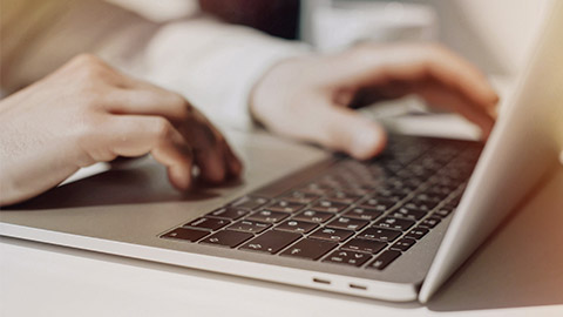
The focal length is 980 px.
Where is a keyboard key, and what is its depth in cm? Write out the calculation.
Position in the image: (271, 242)
Edge pixels: (241, 248), (302, 236)
Apparent span = √((302 − 241)² + (248 − 236)²) = 62 px
Actual span ≈ 2.9 cm
Depth = focal length × actual span ÷ apparent span = 980 × 2.9 ÷ 62 = 45.8 cm
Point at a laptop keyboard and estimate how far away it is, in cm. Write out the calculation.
Position in the image: (348, 207)
Edge pixels: (163, 237), (468, 176)
Apparent span = √((468 − 163)² + (237 − 176)²) = 311 px
Actual span ≈ 16.2 cm
Depth = focal length × actual span ÷ apparent span = 980 × 16.2 ÷ 311 = 51.0 cm
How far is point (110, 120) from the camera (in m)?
0.504
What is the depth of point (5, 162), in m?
0.480
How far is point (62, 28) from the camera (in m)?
0.661
